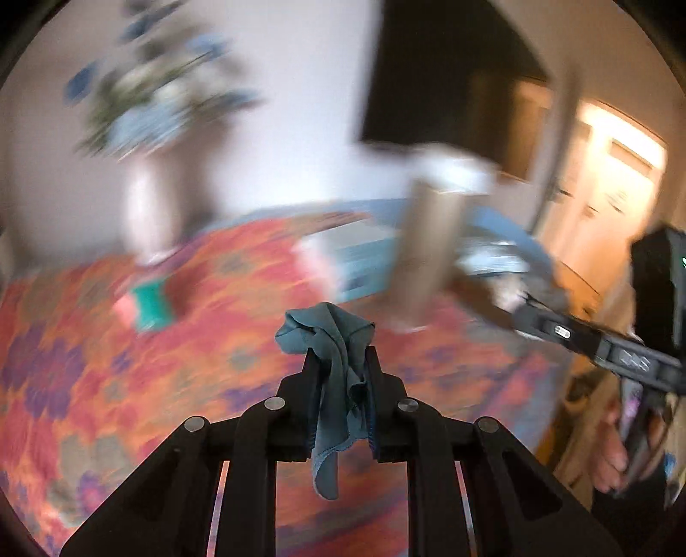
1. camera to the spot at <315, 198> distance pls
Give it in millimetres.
554 millimetres, roughly.
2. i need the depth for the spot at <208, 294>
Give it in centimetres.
Roughly 29.2 centimetres.
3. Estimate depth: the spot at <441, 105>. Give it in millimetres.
Its depth is about 441 millimetres.
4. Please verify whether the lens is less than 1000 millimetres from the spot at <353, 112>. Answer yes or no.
yes
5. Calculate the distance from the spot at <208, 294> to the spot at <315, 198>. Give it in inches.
Roughly 13.7 inches.
